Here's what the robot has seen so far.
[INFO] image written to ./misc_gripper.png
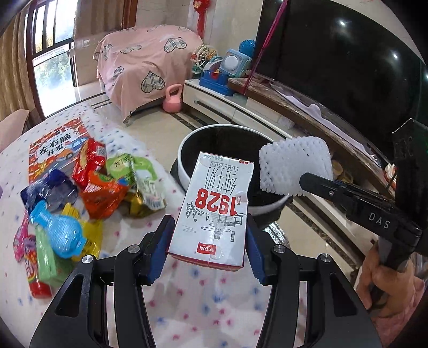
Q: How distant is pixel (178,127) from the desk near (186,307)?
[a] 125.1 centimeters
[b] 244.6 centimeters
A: a
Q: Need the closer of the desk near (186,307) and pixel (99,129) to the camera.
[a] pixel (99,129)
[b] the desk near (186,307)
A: b
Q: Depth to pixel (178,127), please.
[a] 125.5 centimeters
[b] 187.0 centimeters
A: a
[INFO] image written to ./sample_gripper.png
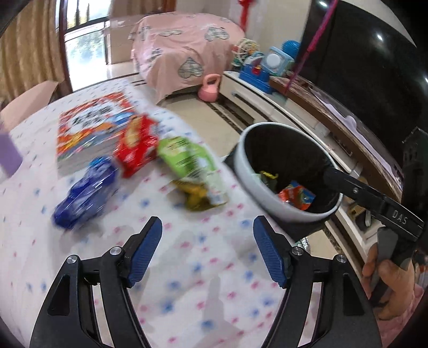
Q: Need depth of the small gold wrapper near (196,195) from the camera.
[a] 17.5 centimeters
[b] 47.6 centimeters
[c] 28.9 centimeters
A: a
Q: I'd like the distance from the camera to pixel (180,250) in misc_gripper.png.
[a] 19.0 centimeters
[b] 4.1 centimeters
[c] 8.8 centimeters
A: c
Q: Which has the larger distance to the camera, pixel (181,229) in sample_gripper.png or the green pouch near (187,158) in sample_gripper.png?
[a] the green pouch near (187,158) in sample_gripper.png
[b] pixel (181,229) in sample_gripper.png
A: a
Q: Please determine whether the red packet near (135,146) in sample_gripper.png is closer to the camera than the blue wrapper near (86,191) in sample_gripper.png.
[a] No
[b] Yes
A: a
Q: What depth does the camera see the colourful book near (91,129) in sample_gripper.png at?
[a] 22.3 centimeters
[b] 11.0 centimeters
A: a
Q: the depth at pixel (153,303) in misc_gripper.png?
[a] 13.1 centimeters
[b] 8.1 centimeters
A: a
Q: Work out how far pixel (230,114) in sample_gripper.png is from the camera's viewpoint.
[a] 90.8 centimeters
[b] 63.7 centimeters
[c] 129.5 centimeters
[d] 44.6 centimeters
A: c
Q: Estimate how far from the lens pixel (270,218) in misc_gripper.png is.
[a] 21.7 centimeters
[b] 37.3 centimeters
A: a
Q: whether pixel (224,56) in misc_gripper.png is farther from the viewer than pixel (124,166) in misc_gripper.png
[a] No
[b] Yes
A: b
